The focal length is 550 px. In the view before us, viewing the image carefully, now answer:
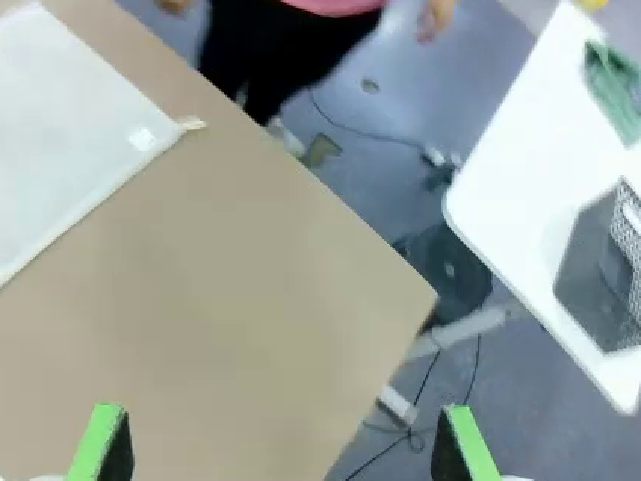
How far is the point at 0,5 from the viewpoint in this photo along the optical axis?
27.88 inches

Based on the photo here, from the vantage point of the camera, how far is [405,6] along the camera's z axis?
2656mm

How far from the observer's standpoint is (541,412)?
1.996m

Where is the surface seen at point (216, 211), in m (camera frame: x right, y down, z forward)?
(-0.139, -0.040, 0.728)

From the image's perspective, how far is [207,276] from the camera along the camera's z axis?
2.251ft

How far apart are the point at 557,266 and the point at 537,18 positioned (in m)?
2.925

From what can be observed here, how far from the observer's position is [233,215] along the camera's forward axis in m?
0.736

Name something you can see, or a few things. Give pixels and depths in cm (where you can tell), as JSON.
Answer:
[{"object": "towel", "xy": [12, 136], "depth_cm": 64.0}, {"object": "basket", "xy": [611, 263]}]

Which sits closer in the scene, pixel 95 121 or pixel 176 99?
pixel 95 121

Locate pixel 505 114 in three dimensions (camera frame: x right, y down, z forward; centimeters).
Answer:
(40.4, -27.4, 112.7)

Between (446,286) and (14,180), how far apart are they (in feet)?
3.726

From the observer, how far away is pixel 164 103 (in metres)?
0.760

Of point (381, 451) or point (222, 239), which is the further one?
point (381, 451)

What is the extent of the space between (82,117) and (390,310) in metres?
0.518

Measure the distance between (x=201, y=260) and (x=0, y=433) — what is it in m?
0.330

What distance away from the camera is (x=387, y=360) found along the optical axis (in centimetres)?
75.7

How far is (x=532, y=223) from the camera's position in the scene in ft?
3.342

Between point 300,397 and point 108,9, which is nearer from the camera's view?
point 300,397
